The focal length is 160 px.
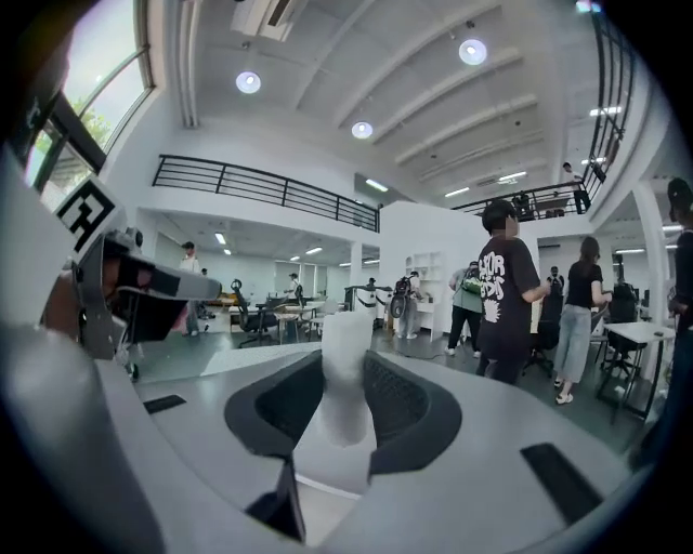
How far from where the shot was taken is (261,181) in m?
3.116

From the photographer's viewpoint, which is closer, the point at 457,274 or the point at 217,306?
the point at 457,274

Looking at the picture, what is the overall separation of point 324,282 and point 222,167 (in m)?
6.247

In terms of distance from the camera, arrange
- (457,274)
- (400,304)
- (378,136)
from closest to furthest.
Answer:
1. (457,274)
2. (400,304)
3. (378,136)

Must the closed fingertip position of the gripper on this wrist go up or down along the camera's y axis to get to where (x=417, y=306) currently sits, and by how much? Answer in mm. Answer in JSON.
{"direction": "down", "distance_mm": 681}

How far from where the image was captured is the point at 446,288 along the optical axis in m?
3.066

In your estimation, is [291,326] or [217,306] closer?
[291,326]

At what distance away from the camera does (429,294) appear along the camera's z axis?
3.330m

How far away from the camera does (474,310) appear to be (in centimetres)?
199.2

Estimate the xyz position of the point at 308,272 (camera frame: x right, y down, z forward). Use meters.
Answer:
(-1.808, -0.032, 7.511)

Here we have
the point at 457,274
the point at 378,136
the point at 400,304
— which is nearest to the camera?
the point at 457,274

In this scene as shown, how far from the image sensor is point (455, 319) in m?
2.196

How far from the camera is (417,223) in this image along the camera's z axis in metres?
3.774

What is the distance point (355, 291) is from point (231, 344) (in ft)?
8.757

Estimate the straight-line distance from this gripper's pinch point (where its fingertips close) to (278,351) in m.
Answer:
0.837

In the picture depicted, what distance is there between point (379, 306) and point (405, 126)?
5.389 metres

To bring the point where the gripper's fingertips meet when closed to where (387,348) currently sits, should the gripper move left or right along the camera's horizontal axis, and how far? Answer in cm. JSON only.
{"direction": "right", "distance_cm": 68.5}

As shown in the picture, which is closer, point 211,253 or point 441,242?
point 441,242

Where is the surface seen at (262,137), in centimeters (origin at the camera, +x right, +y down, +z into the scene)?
(-211.2, -339.5, 313.1)

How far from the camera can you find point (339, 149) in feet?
14.113

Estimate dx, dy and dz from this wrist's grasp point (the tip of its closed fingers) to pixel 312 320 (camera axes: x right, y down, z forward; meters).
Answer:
(-0.581, 0.774, 2.599)

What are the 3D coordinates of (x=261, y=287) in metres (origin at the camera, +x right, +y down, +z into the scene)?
(-3.808, 0.650, 6.799)

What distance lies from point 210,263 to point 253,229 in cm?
387.6

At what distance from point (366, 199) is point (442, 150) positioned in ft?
10.770

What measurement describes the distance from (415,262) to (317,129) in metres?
4.709

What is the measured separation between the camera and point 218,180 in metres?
2.646

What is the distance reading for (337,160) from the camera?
14.111 feet
